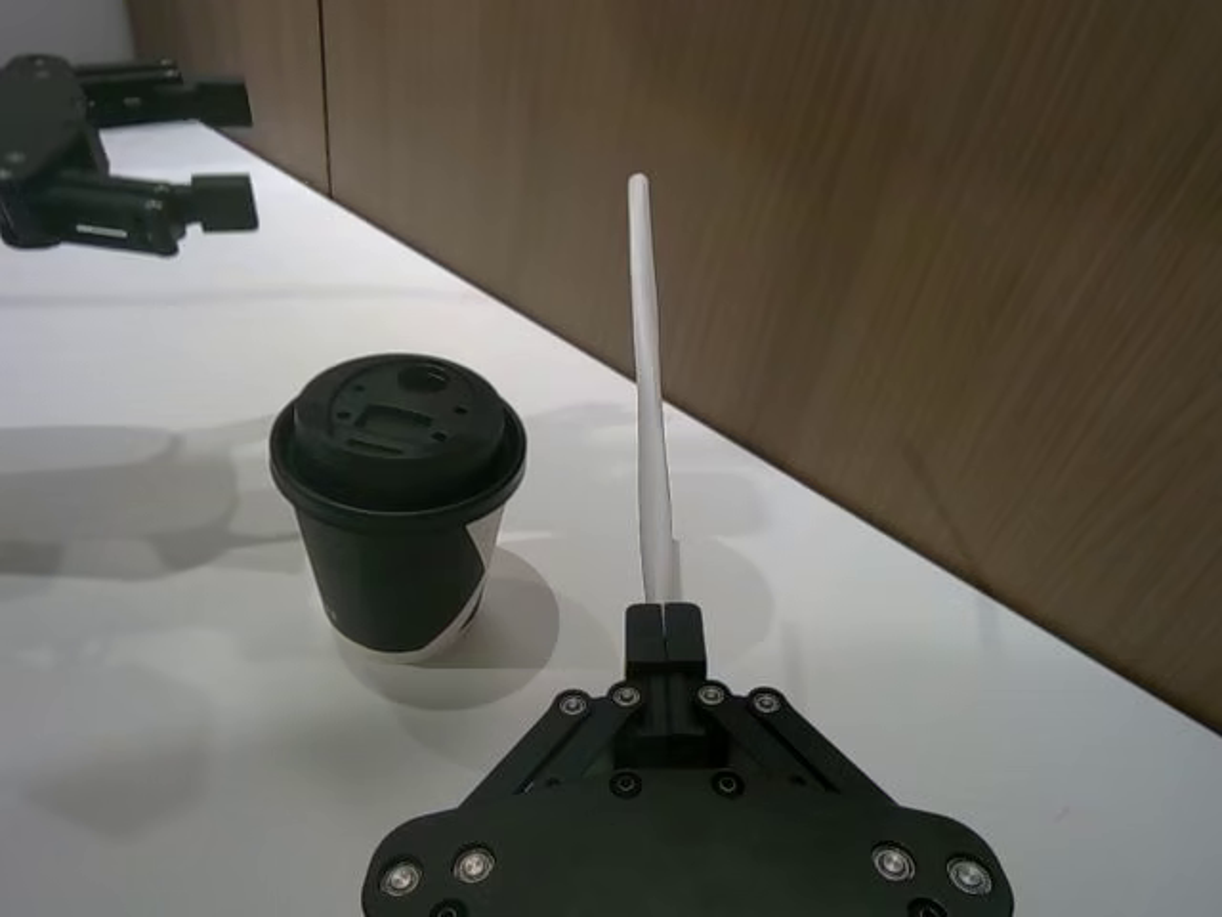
I'd like to know the width of the cup. Report lengths in cm. Just the number.
Answer: 7.9
